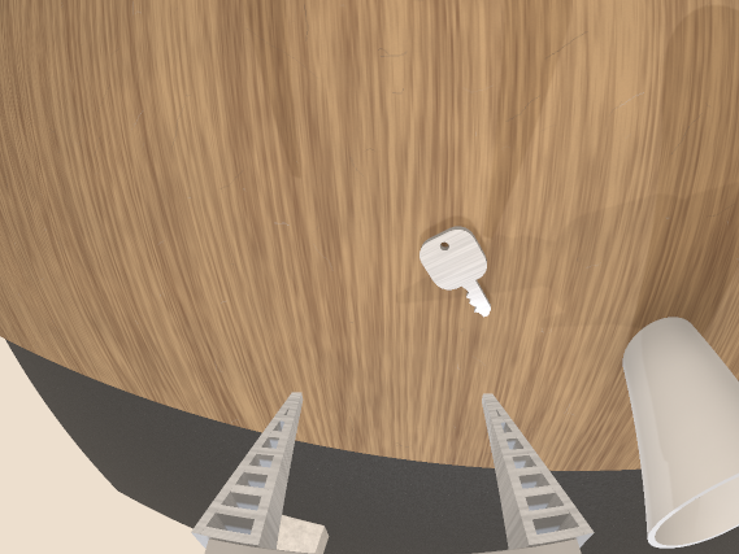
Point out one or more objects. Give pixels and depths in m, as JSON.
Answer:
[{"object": "cup", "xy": [698, 437], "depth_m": 0.089}, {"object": "key", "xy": [457, 264], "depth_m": 0.162}]

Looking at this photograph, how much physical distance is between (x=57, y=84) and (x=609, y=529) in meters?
3.07

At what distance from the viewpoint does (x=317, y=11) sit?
0.408 ft

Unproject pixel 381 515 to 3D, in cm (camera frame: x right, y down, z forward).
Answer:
(6.4, 157.4, 216.8)

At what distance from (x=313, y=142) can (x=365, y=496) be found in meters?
2.36

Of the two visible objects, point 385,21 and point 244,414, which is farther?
point 244,414

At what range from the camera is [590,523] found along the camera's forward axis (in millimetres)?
1793

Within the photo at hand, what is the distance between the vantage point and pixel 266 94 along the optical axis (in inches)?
5.77

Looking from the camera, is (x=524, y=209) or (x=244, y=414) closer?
(x=524, y=209)

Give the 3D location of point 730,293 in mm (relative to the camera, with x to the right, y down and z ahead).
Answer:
(184, 7, 132)

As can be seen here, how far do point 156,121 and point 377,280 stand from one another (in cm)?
14.1

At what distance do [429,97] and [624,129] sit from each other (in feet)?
0.26

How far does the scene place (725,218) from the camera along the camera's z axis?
118 millimetres

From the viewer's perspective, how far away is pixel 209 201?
18.1cm

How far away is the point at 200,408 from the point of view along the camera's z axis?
28.4 cm

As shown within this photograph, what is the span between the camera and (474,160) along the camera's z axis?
0.14 m

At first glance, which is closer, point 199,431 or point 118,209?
point 118,209

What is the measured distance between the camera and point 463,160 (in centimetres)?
14.2
